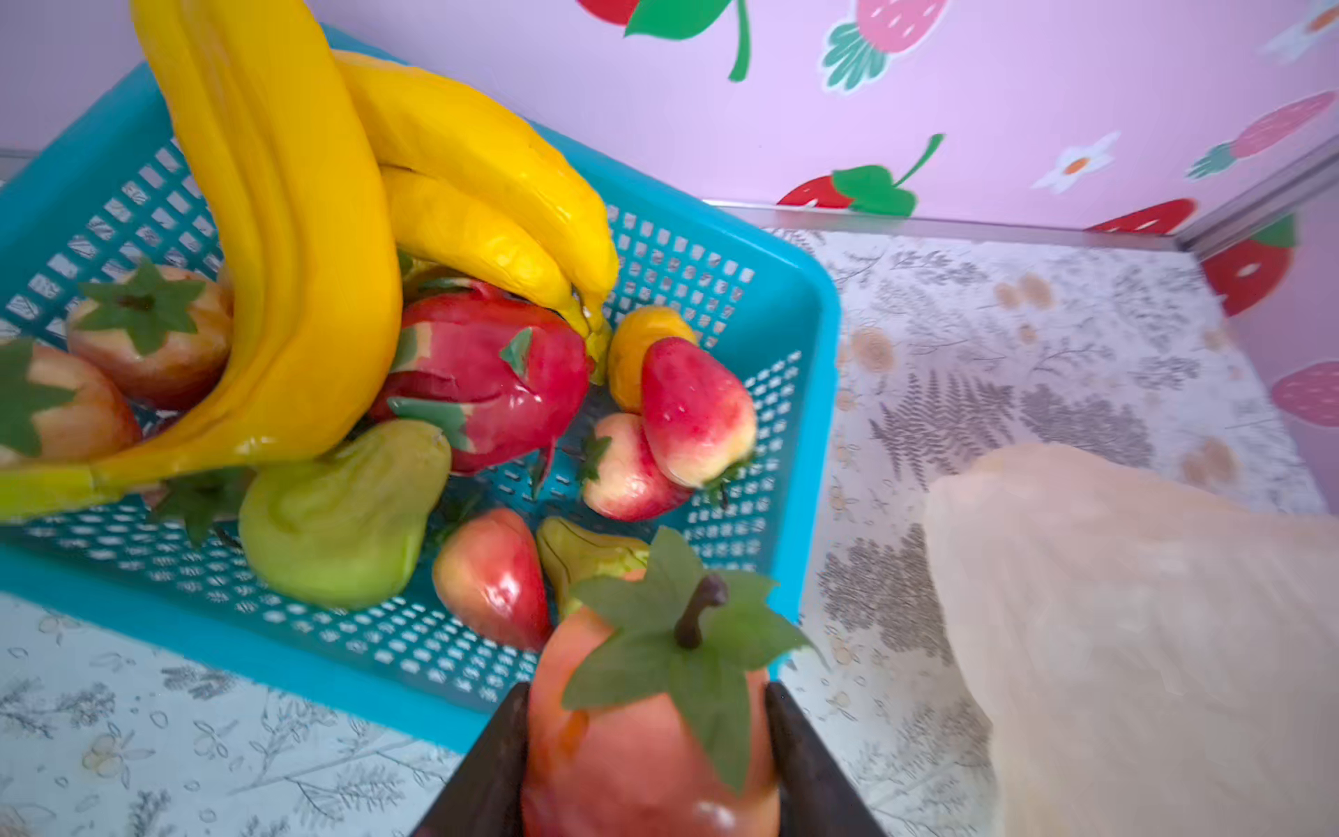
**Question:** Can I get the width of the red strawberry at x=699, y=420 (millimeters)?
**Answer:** 58 millimeters.

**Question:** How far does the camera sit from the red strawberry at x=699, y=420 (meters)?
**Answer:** 0.233 meters.

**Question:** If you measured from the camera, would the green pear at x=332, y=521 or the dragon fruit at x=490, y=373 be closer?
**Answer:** The green pear.

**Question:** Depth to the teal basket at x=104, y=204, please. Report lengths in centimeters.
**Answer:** 20.9 centimeters.

